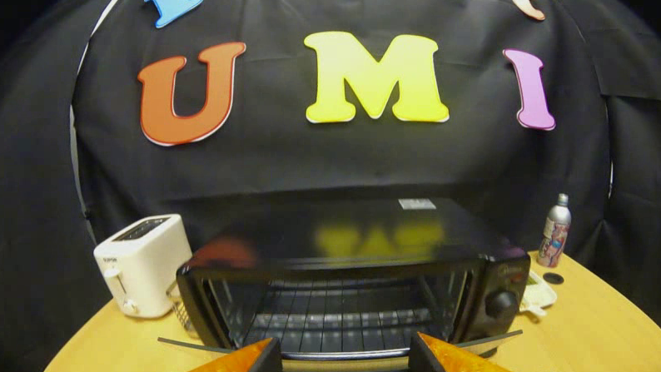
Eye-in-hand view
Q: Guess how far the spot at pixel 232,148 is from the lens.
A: about 544 millimeters
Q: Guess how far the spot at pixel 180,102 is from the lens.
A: about 533 millimeters
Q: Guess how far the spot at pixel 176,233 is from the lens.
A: about 454 millimeters
